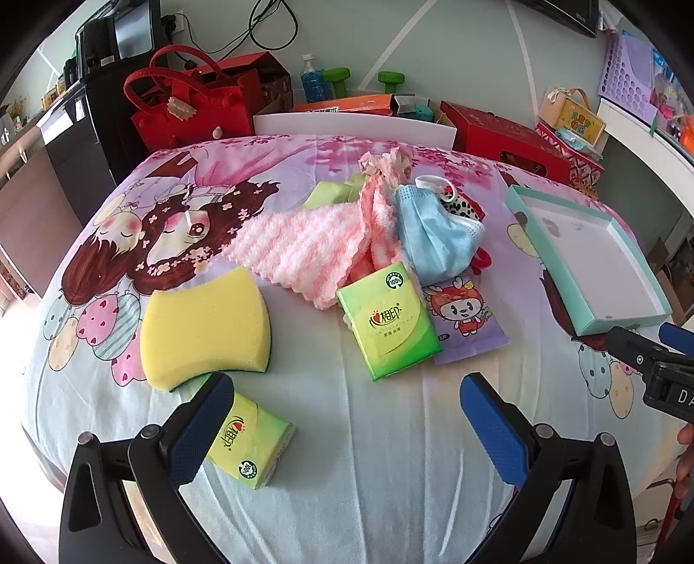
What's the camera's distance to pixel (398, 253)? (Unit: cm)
19.5 cm, roughly.
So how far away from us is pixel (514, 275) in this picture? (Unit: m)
It's about 0.238 m away.
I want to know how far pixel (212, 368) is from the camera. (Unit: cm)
Around 15.2 cm.
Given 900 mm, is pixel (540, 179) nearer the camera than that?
Yep
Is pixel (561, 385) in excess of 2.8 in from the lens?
Yep
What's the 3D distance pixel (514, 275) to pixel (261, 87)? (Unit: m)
~0.620 m
